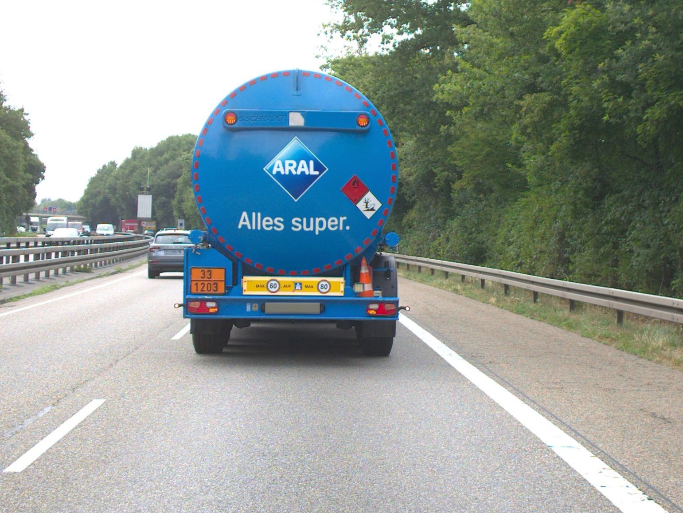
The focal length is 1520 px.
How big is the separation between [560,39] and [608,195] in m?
8.43

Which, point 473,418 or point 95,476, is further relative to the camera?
point 473,418

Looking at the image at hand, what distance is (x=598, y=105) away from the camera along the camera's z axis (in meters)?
30.3

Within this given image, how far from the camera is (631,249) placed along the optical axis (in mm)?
37329

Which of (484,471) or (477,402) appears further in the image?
(477,402)

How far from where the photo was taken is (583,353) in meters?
20.5

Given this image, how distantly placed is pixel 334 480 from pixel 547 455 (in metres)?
1.97

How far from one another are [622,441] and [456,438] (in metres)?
1.23

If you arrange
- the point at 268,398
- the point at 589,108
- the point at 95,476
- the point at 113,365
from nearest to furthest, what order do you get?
the point at 95,476 < the point at 268,398 < the point at 113,365 < the point at 589,108

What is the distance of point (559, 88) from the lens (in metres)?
33.5

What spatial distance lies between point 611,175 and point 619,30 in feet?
34.6

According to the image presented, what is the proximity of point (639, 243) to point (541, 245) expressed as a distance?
29.5 ft

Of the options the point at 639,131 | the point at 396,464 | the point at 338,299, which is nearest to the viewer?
the point at 396,464

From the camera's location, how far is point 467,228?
68703 millimetres

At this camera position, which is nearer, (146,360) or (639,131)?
(146,360)

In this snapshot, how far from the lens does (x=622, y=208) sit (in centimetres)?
3559

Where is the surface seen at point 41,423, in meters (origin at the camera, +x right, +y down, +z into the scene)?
(-2.38, 1.32, 12.06)

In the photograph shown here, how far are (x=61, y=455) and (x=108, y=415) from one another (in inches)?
92.5

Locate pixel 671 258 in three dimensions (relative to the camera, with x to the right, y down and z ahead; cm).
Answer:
(710, 3, 3268)

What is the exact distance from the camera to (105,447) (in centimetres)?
1073

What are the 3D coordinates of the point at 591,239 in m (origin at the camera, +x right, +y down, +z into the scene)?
(6.22, -0.42, 37.84)

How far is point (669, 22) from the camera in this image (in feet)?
93.0

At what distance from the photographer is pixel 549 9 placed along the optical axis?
33.6 metres
